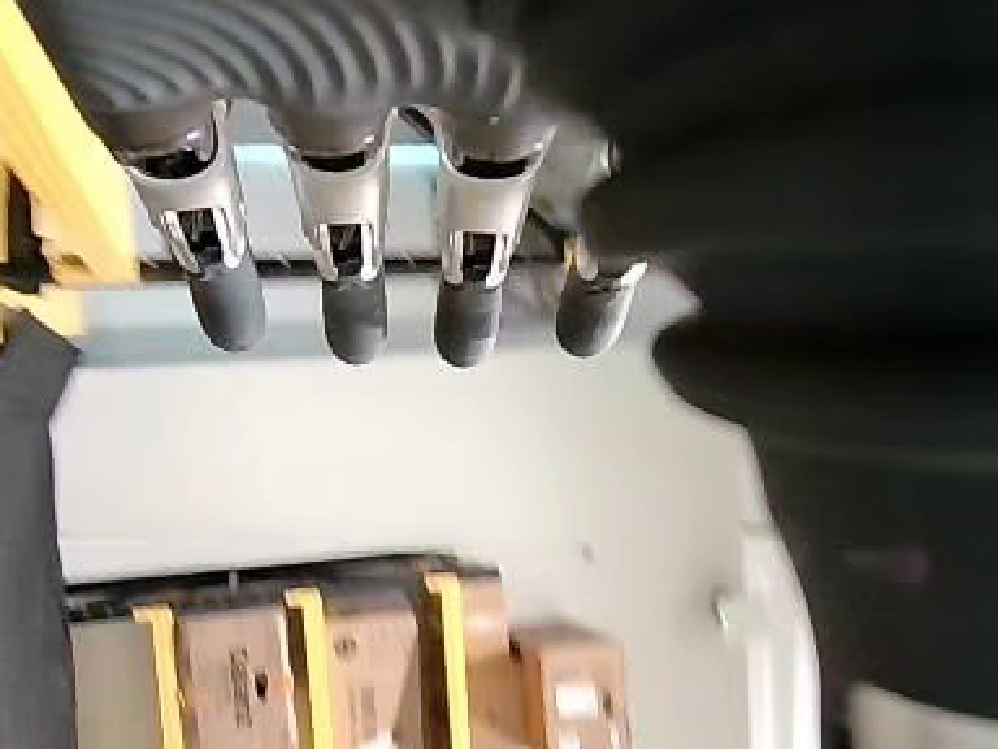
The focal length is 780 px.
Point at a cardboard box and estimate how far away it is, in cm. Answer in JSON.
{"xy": [232, 651], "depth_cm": 146.6}
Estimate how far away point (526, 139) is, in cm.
9.9
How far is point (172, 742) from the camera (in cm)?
141.5
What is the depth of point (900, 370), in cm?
5.0
